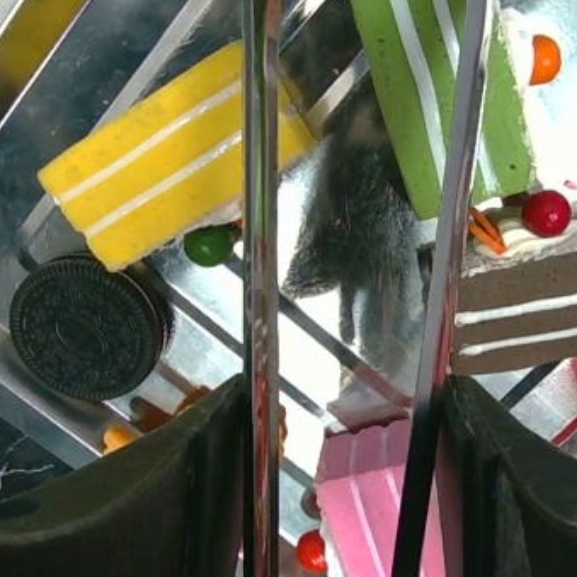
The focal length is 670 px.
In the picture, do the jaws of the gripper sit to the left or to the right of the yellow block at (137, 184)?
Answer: right
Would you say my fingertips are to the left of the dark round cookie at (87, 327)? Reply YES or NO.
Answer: NO.
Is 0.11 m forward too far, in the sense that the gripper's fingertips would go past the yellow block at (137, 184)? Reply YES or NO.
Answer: YES.
